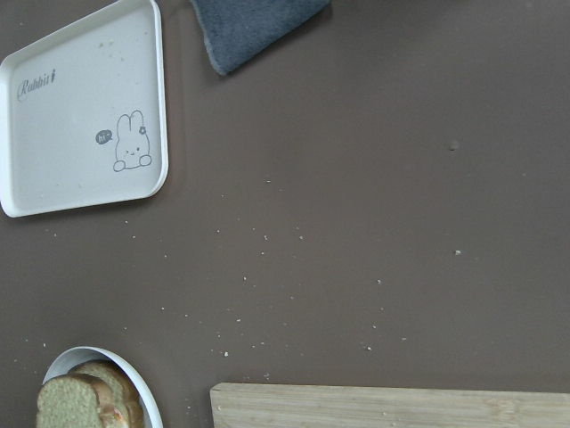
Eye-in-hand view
Give me the range from the camera to point (x=24, y=65). I need it in cm.
56.2 centimeters.
Give me the range from the camera to point (x=129, y=247). I need it in cm.
46.0 centimeters.
Give me the range from the camera to point (x=529, y=63). I need it in cm.
27.7 centimeters.
Give me the range from the camera to point (x=376, y=19). I need it in cm.
32.8 centimeters.
Give me the range from the camera to point (x=149, y=251). I need it in cm.
44.5 centimeters.
Give me the range from the camera to point (x=225, y=345). I need it in cm.
39.5 centimeters.
